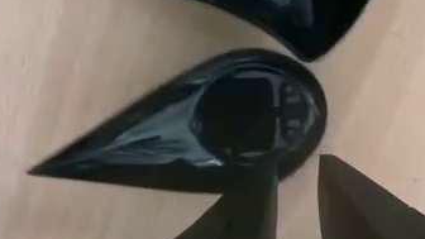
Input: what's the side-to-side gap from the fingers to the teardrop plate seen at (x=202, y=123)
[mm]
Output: Close to 31 mm to the left.
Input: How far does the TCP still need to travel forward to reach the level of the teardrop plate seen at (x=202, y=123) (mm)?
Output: Looks like 33 mm.
